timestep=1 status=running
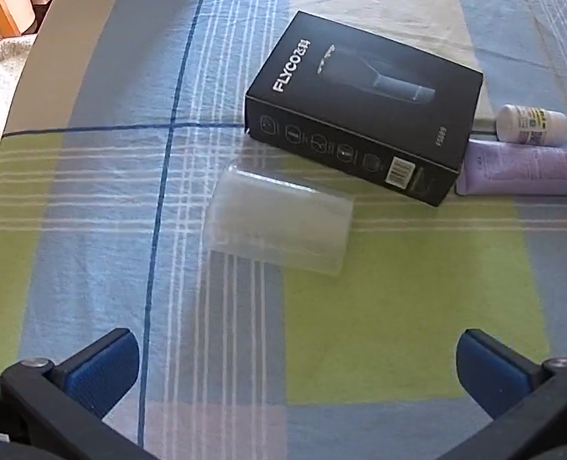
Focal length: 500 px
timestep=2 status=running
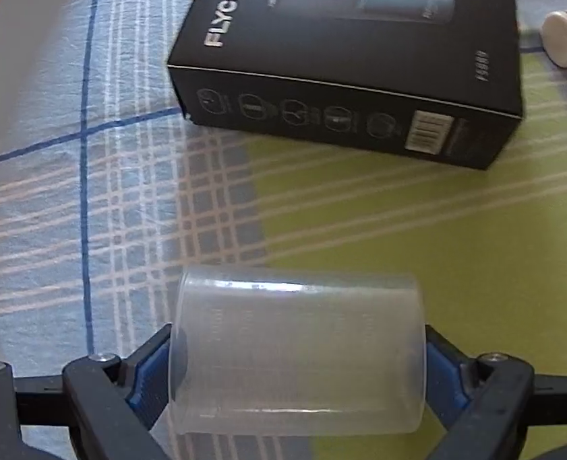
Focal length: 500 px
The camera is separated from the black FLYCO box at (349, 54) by 16.2 cm.
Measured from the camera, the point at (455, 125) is 16.5 cm away.
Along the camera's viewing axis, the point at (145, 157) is 20.3 cm out.
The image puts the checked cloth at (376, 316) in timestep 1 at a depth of 25.8 cm.
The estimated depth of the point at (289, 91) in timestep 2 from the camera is 16.8 cm.
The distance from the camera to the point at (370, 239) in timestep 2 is 18.2 cm.
